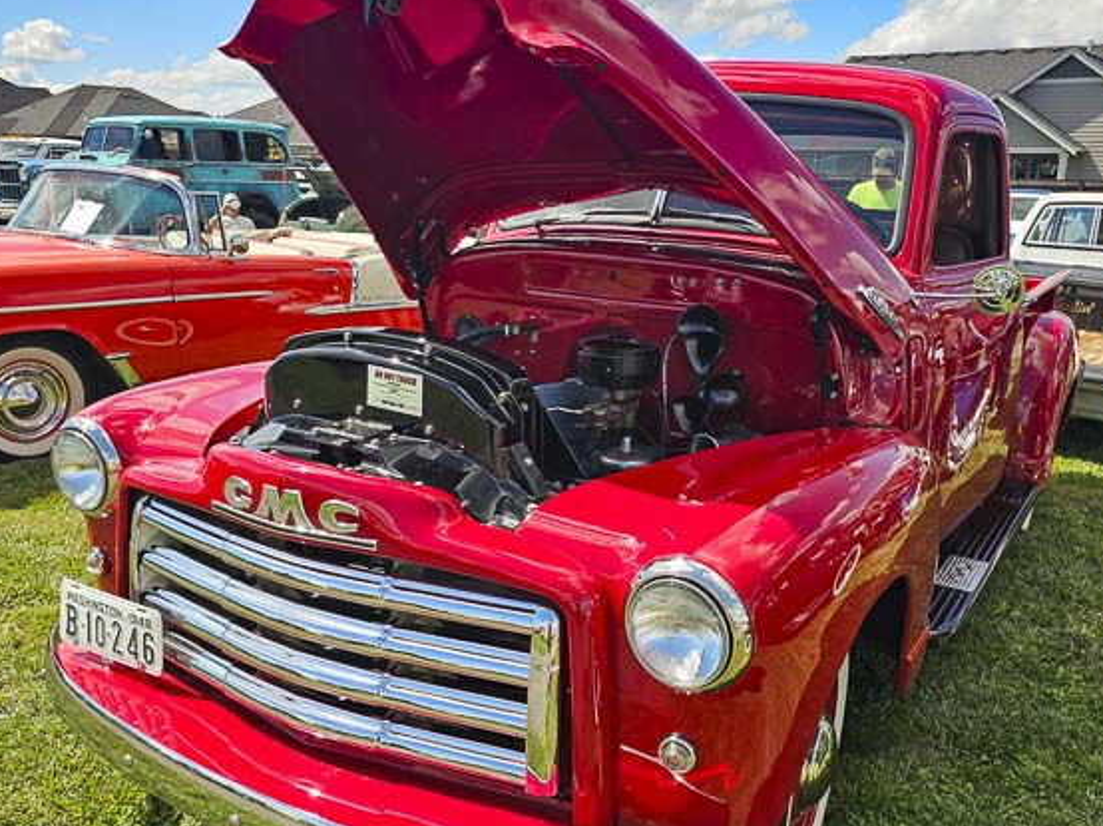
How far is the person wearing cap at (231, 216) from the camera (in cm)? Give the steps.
Edges: (210, 243), (252, 221)
Actual size ≈ 29.4 cm
Size in pixels = √((252 − 210)² + (243 − 221)²) = 47 px
Focal length ≈ 980 px
Distance = focal length × actual size ÷ size in pixels = 980 × 29.4 ÷ 47 = 613.0 cm
